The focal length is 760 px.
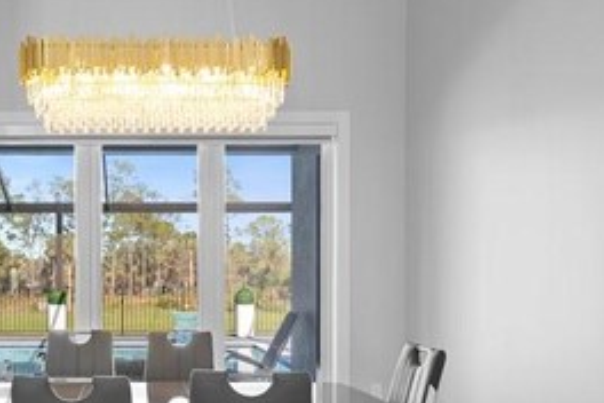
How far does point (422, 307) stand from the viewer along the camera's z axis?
502cm

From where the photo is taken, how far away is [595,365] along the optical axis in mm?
3293

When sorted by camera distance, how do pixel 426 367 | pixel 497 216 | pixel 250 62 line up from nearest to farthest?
pixel 426 367 < pixel 250 62 < pixel 497 216

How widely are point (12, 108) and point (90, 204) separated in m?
0.81

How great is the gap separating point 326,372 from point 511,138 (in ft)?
6.89

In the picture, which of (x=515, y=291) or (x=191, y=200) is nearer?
(x=515, y=291)

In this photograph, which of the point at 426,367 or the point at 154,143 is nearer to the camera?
the point at 426,367

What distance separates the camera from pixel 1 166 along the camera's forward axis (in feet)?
16.3

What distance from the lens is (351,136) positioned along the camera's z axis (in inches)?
210

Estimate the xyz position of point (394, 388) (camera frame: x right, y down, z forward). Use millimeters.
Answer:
(391, 820, 3418)

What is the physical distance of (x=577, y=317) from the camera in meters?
3.43

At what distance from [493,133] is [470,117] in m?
0.30

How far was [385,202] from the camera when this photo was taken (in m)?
5.34

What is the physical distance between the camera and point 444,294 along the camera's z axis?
15.4 ft

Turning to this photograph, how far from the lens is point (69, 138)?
4.99 metres

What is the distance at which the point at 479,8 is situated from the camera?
4427 mm

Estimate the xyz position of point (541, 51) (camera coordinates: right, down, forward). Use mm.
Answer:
(1026, -648, 3817)

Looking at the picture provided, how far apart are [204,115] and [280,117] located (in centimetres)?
167

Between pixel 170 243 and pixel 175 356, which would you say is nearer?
pixel 175 356

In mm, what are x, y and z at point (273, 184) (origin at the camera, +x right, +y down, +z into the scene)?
(-216, -109, 5351)

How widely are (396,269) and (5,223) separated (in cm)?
266

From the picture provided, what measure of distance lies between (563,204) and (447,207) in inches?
46.8

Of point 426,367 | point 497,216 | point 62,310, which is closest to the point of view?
point 426,367
